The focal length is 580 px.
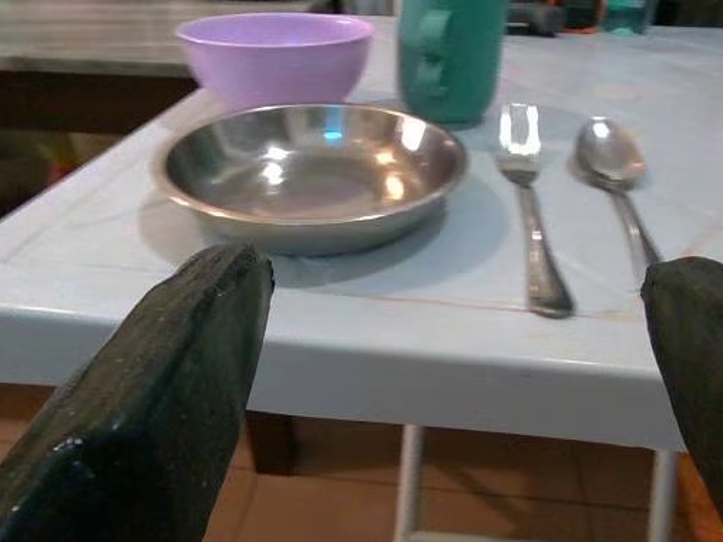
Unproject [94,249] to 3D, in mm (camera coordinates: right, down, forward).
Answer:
(-127, -11, 285)

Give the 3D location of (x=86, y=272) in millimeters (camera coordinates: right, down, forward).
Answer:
(-122, 0, 267)

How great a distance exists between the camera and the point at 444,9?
1.191ft

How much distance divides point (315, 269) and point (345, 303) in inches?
1.18

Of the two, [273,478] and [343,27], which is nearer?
[343,27]

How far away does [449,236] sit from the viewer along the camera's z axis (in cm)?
28.7

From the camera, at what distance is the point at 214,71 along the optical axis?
38.7 cm

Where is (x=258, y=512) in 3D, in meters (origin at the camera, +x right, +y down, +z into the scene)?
(-0.164, 0.388, 0.965)

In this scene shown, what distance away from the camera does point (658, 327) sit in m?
0.095

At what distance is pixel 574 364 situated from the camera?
209 mm

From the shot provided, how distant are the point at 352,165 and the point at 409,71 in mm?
99

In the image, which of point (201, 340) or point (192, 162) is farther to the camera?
point (192, 162)

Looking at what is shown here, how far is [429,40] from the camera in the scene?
36.4 centimetres

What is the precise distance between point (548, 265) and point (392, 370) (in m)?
0.095

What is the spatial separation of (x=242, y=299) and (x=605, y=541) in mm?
1001

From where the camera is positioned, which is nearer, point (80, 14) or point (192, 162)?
point (192, 162)

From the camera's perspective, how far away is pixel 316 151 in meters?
0.358

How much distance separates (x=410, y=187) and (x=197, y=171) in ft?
0.383

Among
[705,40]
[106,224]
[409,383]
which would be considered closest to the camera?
[409,383]

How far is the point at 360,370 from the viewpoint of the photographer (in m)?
0.221

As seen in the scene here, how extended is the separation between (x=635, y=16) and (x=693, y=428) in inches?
32.44

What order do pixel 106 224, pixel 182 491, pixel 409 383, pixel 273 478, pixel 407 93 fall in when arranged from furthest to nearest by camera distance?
pixel 273 478 > pixel 407 93 > pixel 106 224 > pixel 409 383 > pixel 182 491

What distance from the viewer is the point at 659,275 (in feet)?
0.309
